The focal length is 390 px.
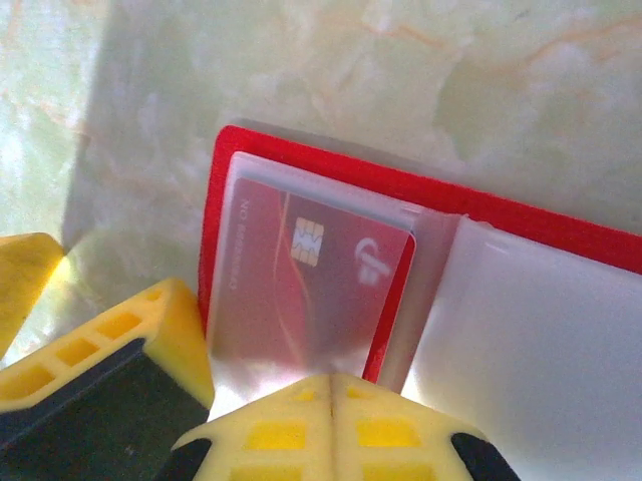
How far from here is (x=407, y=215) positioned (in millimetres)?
83

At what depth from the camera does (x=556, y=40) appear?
0.073 metres

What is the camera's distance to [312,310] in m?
0.098

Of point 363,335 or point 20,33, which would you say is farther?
point 20,33

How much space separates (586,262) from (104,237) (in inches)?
6.72

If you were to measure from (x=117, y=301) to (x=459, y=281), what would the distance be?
145 mm

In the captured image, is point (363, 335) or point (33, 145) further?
point (33, 145)

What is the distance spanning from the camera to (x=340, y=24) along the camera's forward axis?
3.79 inches

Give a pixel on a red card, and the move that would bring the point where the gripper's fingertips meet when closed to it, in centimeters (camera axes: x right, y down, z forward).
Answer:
[302,272], offset (-0.7, -2.9, 0.5)

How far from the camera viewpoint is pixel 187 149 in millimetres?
132

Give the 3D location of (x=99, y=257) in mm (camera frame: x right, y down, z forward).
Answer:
(-98, 7, 170)

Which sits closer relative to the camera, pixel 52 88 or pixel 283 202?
pixel 283 202

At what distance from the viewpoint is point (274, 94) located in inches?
4.31

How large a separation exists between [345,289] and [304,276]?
0.012 metres

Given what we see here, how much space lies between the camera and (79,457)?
8.3 cm

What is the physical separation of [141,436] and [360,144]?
0.297ft

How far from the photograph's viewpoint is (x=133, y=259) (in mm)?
156

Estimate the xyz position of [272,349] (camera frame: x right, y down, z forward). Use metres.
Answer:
(-0.014, 0.030, 0.108)
